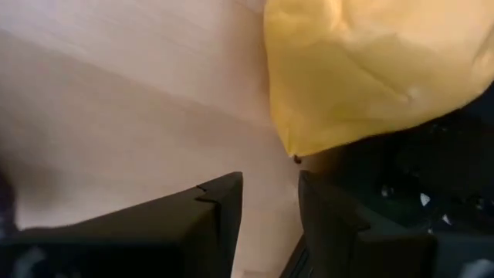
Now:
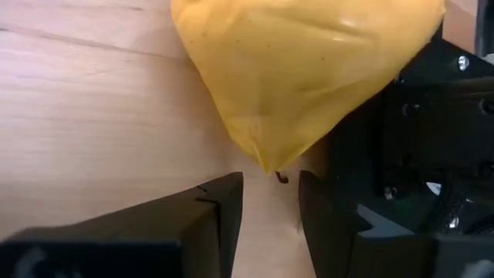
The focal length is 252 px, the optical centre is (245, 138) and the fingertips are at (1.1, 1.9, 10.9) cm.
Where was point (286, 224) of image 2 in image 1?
[288, 183]
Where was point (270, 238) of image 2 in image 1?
[273, 189]
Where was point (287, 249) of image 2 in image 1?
[282, 202]
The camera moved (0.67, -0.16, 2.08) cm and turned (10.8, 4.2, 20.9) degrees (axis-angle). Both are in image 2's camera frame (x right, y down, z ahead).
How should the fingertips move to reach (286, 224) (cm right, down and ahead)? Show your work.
In image 1: (288, 183)
Lens distortion: small
With the camera's turn undone = (288, 183) rotated by (-10.8, -4.2, -20.9) degrees = (293, 216)
Disparity in y = 216 − 224 = -8 px, too small to triangulate
Depth by eye ≈ 12.4 cm
Right of the camera = (x − centre x) × depth ÷ focal length = (286 − 245) × 12.4 ÷ 252 = 2.0 cm
Down from the camera = (y − centre y) × depth ÷ focal length = (224 − 138) × 12.4 ÷ 252 = 4.2 cm
Offset = (right, down, depth) − fingertips = (2.0, 4.2, 12.4) − (1.1, 1.9, 10.9) = (0.9, 2.3, 1.5) cm
Between the fingers? no
